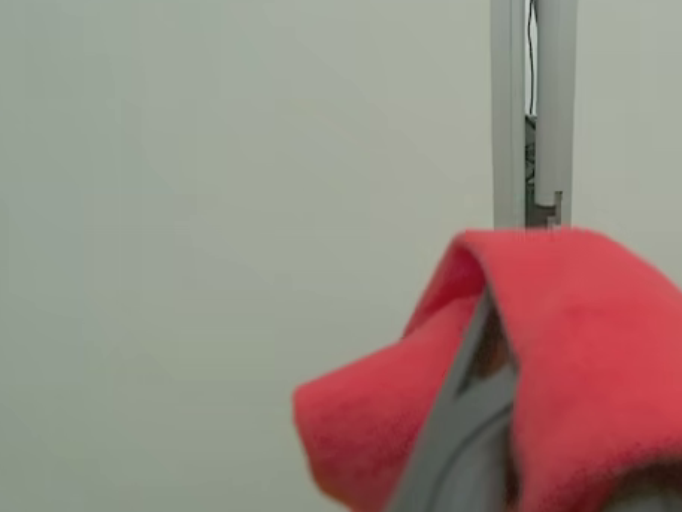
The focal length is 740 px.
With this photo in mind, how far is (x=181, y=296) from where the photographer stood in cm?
72.0

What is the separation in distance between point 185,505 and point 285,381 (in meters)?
0.168

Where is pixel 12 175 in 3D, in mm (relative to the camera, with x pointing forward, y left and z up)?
(689, 261, 66)

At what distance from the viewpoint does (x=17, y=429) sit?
0.766 meters

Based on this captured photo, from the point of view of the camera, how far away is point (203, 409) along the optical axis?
75.7 centimetres

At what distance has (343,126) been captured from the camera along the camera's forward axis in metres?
0.666

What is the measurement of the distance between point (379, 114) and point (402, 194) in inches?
2.99

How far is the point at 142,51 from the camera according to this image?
2.144ft

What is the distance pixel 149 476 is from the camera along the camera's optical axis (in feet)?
2.564

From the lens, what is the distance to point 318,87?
0.656 metres

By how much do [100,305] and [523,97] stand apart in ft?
1.375

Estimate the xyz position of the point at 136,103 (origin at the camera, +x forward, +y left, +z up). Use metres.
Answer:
(0.667, 0.163, 0.126)

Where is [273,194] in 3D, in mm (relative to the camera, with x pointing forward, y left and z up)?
(688, 57, 54)

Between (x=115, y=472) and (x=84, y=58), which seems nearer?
(x=84, y=58)

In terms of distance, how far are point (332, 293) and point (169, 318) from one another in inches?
5.67

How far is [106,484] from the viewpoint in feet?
2.572

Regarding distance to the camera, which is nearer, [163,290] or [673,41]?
[673,41]

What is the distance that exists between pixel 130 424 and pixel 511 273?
0.725m

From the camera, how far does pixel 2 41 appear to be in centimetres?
65.5

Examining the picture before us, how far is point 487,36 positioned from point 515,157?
113 mm

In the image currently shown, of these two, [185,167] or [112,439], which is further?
[112,439]
